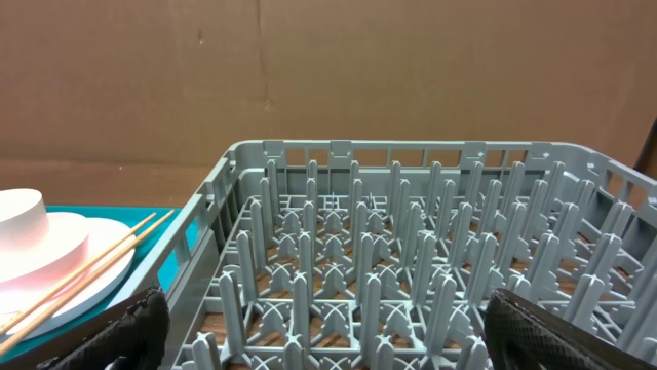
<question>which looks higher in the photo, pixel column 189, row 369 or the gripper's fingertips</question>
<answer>the gripper's fingertips</answer>
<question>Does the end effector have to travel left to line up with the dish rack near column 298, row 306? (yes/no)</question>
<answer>yes</answer>
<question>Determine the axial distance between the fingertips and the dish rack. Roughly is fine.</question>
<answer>~4 inches</answer>
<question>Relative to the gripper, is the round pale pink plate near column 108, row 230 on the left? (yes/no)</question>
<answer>yes</answer>
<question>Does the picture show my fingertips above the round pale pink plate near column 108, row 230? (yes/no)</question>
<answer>no</answer>
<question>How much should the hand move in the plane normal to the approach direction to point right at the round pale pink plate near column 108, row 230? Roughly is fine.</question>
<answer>left 10 inches, then down 6 inches</answer>
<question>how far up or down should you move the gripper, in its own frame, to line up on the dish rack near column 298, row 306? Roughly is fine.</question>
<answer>down 4 inches</answer>
